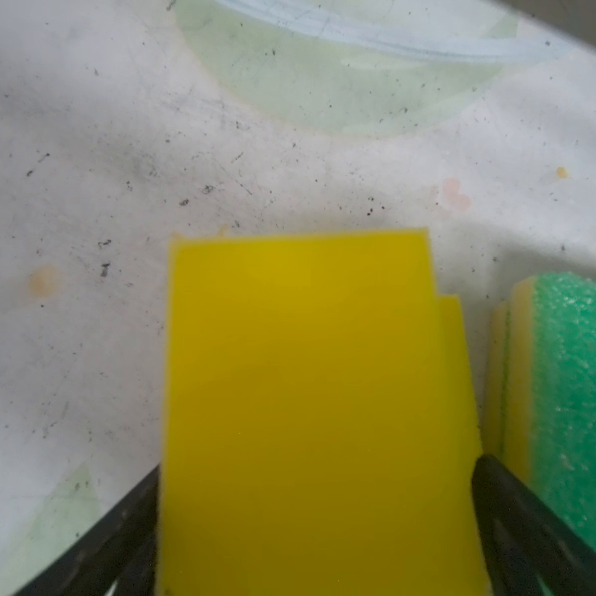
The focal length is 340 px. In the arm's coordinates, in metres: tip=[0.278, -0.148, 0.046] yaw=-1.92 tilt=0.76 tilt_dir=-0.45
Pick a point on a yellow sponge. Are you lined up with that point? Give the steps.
Yellow sponge: pixel (264, 495)
Going straight down, the gripper lands at: (318, 458)
Offset right in the picture ≈ -0.016 m
Offset up in the picture ≈ 0.002 m
Picture right, in the arm's axes = (cos(yaw), sin(yaw)) = (cos(-1.92), sin(-1.92)) = (-0.342, -0.940)
Picture up, in the arm's axes = (-sin(yaw), cos(yaw)) = (0.940, -0.342)
Move = offset right × picture right + offset up × picture up = -0.016 × (-0.342, -0.940) + 0.002 × (0.940, -0.342) = (0.007, 0.014) m
New position = tip + move = (0.278, -0.148) + (0.007, 0.014) = (0.285, -0.134) m
Distance to move = √(0.007² + 0.014²) = 0.016 m
Lined up (within 0.02 m)? 0.016 < 0.02, so yes
